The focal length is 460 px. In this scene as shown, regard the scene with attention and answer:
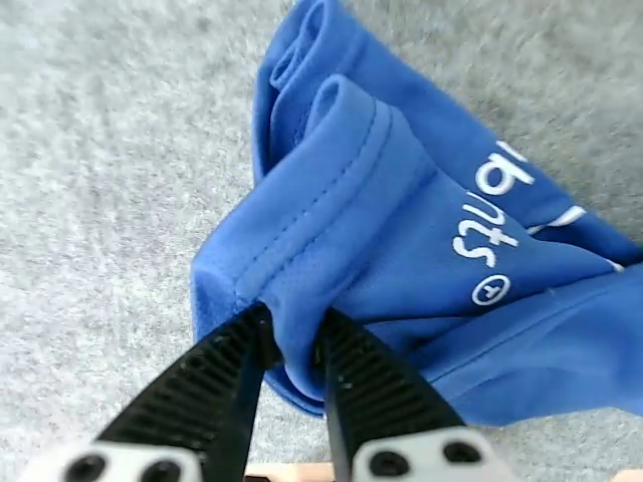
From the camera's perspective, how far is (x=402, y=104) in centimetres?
14.3

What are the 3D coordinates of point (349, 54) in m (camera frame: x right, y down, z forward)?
(0.012, -0.054, 0.136)

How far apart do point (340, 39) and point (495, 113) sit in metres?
0.067

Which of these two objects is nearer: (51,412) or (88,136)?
(88,136)

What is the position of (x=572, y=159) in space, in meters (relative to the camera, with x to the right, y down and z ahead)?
(0.099, -0.029, 0.174)

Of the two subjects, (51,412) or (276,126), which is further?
(51,412)

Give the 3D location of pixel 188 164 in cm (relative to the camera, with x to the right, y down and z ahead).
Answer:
(-4.6, -2.7, 17.4)

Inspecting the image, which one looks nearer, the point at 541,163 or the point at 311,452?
the point at 541,163

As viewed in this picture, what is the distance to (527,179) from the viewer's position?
0.507 feet

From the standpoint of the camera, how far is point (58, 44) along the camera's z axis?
0.498 ft

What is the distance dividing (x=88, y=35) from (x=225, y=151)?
0.187 ft

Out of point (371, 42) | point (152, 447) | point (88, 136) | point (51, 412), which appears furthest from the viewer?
point (51, 412)

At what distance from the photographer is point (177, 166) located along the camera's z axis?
0.572 feet

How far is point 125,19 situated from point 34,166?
0.067 metres

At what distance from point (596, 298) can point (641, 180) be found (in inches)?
2.17

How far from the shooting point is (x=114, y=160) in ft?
0.568

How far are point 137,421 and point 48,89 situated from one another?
12.8 centimetres

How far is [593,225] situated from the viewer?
169 mm

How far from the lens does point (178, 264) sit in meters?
0.197

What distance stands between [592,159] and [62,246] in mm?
213

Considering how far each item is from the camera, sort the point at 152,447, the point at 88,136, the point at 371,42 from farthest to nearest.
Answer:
the point at 88,136 > the point at 371,42 > the point at 152,447

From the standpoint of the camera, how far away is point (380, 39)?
0.500 ft

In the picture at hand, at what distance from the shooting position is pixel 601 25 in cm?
14.9
